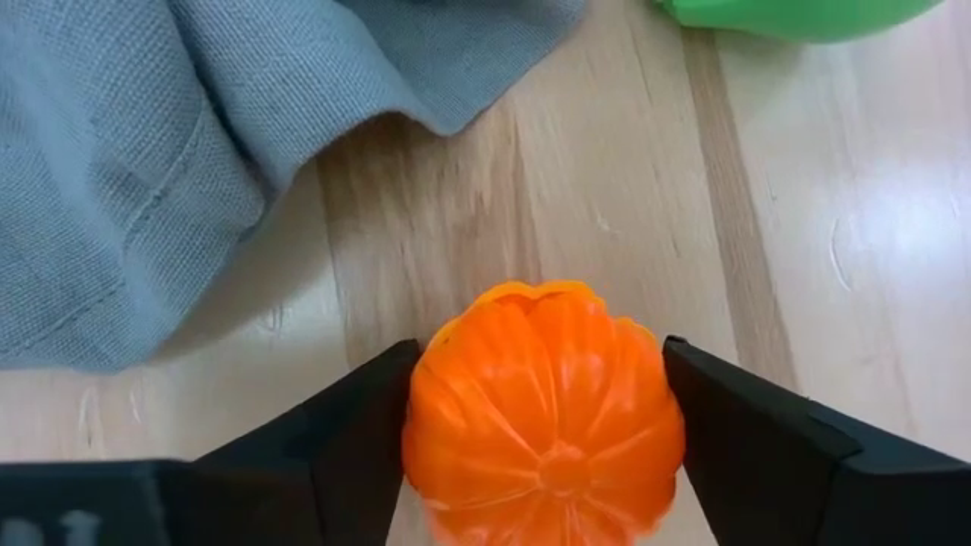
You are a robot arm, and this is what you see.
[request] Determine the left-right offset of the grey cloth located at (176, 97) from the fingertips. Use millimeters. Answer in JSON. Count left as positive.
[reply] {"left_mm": 50}
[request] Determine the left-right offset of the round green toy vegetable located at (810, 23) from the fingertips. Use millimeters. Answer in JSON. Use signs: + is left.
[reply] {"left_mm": -54}
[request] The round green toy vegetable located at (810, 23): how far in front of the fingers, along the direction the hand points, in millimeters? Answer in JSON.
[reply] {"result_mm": 13}
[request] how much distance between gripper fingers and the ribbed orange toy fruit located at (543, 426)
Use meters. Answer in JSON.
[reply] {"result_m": 0.035}
